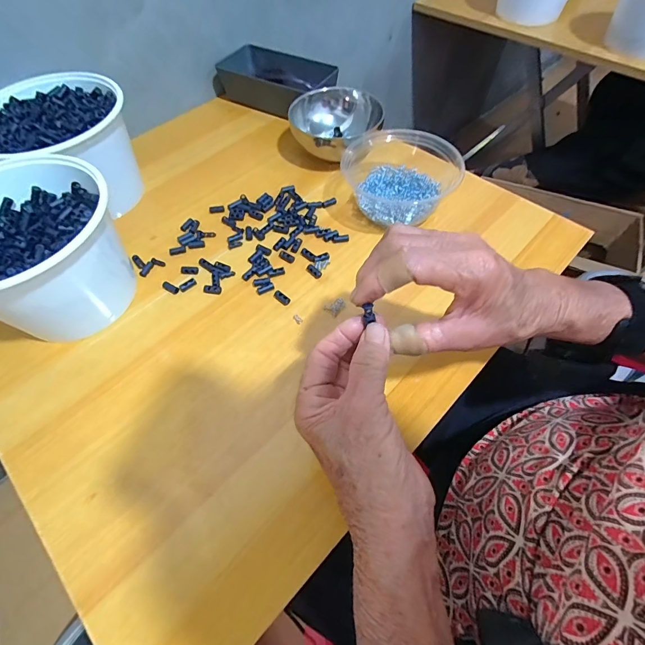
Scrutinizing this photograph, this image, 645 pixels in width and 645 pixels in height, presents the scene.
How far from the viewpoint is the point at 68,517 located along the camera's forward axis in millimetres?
289

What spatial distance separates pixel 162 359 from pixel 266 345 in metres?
0.10

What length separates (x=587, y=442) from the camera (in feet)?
0.92

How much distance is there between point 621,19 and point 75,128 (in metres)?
0.82

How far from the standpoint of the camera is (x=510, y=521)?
26.6 cm

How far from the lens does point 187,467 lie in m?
0.30

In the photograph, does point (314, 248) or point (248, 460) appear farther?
point (314, 248)

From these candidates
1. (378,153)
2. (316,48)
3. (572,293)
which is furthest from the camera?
(316,48)

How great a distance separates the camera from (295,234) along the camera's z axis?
0.44 meters

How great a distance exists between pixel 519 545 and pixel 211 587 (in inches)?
8.64

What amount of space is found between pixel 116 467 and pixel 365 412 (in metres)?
0.23

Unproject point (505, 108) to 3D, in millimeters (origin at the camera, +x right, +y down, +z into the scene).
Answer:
(681, -796, 1364)

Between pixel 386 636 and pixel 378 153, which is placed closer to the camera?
pixel 386 636

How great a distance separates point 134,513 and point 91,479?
50 millimetres

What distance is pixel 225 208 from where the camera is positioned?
469 millimetres

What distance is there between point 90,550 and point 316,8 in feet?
2.97

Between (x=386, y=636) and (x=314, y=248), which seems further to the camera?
(x=314, y=248)

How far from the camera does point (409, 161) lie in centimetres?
51.9

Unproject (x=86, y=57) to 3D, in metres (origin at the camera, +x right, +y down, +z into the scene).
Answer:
(-0.317, -0.357, 0.493)

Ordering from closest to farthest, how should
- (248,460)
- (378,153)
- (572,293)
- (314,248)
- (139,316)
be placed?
(572,293) < (248,460) < (139,316) < (314,248) < (378,153)

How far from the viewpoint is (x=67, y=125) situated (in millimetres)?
405

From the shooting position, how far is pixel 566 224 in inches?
17.41

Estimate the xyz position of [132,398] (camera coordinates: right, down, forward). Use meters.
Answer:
(-0.175, 0.070, 0.339)
